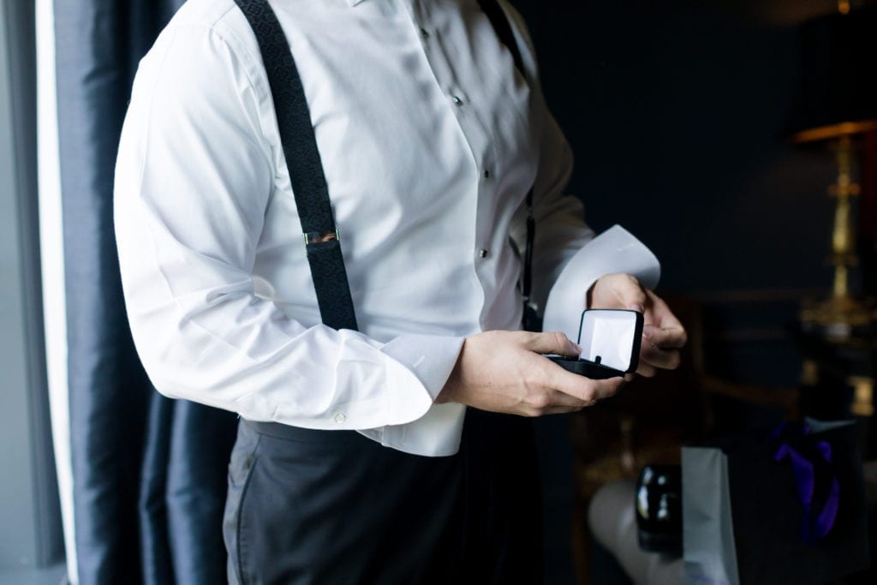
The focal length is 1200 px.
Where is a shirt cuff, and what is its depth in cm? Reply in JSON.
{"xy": [432, 379], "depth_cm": 108.8}
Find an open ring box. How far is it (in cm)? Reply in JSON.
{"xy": [606, 343], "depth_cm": 115.6}
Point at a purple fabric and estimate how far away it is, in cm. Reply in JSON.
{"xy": [808, 486], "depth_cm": 144.2}
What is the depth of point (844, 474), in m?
1.477
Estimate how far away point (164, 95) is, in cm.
106.4
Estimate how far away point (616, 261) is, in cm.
136.5
